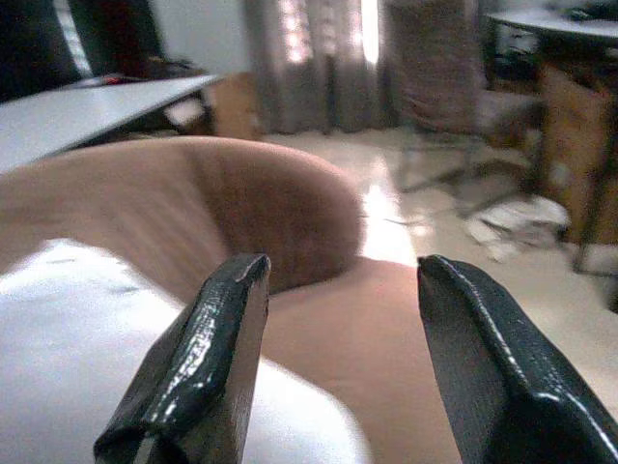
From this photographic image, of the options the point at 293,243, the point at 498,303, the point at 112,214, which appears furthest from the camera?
the point at 293,243

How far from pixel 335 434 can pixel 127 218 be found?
42.2cm

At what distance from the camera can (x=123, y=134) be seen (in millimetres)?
851

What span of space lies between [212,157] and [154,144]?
10.3 centimetres

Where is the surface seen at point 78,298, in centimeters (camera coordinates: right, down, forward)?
(-19.9, 5.7, 33.4)

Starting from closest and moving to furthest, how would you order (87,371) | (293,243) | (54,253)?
(87,371) → (54,253) → (293,243)

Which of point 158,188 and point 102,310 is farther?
point 158,188

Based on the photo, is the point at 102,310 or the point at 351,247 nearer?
the point at 102,310

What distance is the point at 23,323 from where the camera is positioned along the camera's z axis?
0.293m

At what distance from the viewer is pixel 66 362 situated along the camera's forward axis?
0.958 ft

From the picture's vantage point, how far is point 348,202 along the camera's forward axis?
2.657 feet

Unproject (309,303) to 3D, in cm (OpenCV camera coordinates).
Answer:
(-0.5, 13.9, 76.6)

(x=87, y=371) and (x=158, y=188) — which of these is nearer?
(x=87, y=371)

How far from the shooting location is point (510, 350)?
0.062 meters

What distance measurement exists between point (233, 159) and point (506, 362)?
0.723 meters

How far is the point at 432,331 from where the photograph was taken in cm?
9.6

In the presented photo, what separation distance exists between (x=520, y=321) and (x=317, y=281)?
762mm

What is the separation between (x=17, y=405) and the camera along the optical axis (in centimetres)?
26.4

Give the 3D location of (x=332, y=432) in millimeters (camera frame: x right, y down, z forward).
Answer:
(22, 210, 411)

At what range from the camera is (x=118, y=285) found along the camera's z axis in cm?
37.3

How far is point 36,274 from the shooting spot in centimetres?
34.9

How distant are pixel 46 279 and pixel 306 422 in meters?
0.274

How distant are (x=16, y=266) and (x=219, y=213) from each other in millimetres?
321
